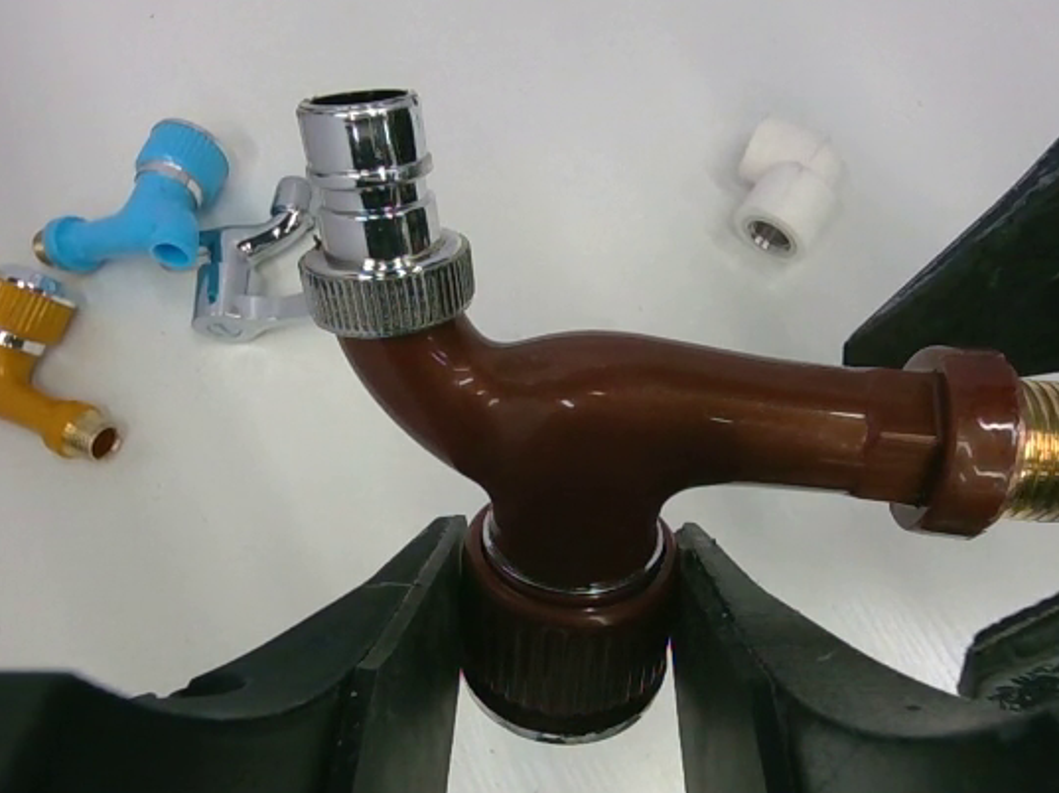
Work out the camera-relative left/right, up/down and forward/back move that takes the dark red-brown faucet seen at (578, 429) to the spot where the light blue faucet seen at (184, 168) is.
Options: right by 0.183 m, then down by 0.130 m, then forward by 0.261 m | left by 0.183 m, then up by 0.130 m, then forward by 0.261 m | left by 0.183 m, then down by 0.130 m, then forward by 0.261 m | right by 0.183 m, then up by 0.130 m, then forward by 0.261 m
left by 0.183 m, then up by 0.130 m, then forward by 0.261 m

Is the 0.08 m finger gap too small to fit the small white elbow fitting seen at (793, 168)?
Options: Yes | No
No

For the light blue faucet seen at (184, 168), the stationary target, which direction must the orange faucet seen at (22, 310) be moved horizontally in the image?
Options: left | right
right

